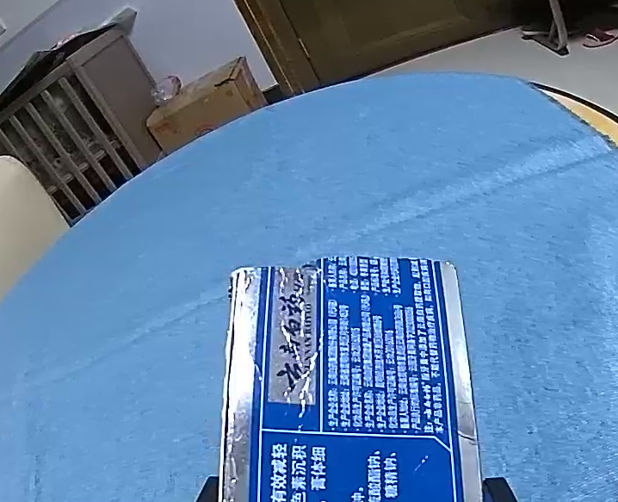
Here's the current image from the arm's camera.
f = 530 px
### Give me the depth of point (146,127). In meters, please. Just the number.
2.25

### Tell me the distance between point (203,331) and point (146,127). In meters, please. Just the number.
2.05

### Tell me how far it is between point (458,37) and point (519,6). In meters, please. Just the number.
0.38

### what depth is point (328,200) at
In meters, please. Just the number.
0.47

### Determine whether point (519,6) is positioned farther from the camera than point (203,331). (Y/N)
Y.

